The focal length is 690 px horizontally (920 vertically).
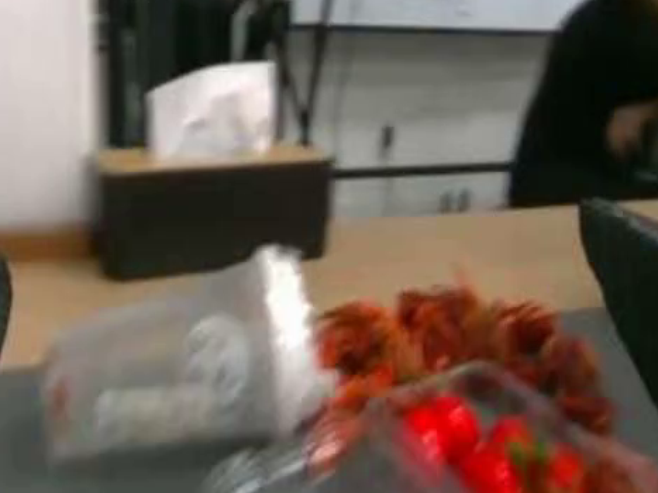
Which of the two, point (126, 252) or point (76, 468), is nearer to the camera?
point (76, 468)

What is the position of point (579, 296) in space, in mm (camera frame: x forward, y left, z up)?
(652, -220, -32)

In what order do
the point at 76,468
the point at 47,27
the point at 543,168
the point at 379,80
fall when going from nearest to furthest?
the point at 76,468 → the point at 47,27 → the point at 543,168 → the point at 379,80

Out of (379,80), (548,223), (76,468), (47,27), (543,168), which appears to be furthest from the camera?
(379,80)

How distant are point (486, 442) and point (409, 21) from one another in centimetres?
241.0

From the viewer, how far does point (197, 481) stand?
1.253 feet

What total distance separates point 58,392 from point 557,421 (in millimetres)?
279

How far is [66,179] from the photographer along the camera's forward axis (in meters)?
0.630

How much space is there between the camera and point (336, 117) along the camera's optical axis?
2.832 m

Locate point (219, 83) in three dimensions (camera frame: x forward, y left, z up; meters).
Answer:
(0.664, 0.109, 0.120)

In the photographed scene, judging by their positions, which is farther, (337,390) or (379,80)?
(379,80)

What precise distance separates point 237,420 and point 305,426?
0.040 metres

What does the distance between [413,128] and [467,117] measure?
257 millimetres

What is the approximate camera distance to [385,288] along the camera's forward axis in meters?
0.638

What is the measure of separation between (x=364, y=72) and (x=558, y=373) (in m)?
2.411

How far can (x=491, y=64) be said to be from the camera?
3.043m

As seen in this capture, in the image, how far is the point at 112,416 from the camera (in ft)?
1.188

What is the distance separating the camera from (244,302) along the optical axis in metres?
0.382

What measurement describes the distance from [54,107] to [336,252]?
11.69 inches

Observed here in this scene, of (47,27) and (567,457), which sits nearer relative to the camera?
(567,457)

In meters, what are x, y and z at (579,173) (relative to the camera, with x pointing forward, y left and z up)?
(1.946, -0.662, 0.150)

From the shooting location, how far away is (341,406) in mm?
419

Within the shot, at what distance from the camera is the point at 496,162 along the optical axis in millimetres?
3190
